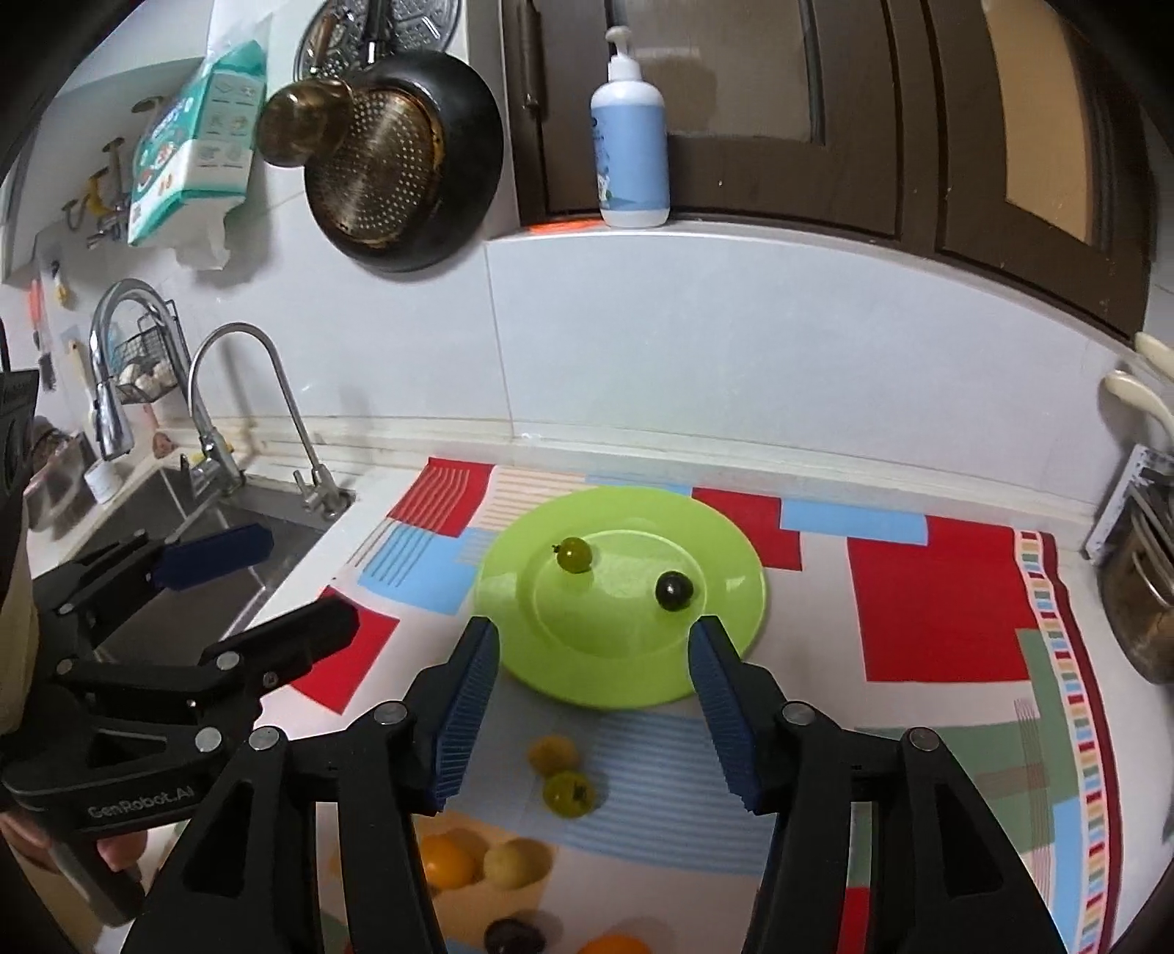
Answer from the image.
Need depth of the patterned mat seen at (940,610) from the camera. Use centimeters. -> 29.0
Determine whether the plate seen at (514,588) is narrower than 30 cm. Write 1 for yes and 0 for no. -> 1
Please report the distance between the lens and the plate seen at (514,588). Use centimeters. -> 33.9
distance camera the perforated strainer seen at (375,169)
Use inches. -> 10.6
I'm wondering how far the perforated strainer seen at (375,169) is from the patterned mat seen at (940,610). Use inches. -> 23.7
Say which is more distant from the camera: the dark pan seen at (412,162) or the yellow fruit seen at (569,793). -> dark pan
